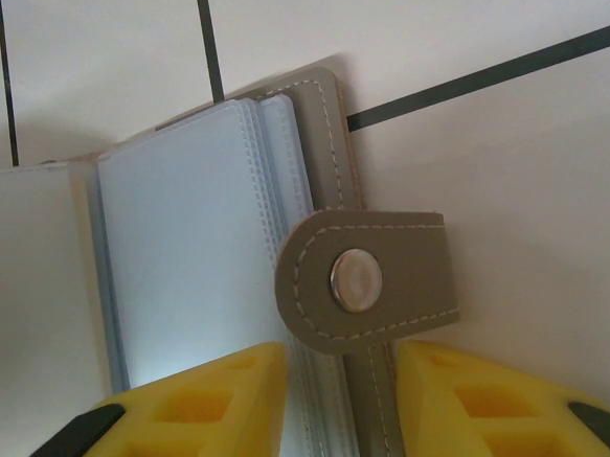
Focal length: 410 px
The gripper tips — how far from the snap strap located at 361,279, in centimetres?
3.8
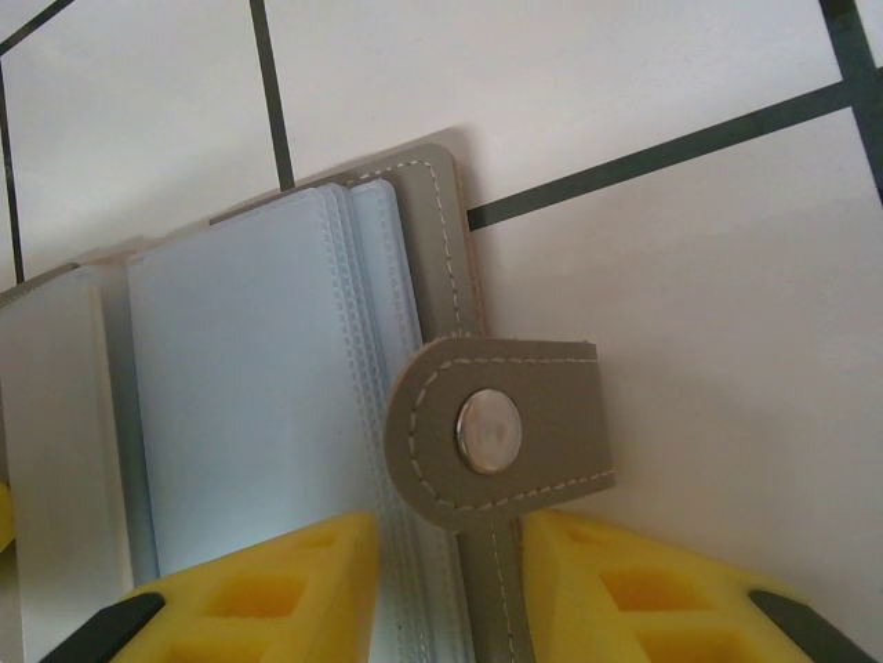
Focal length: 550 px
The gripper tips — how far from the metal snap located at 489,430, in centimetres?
3.9
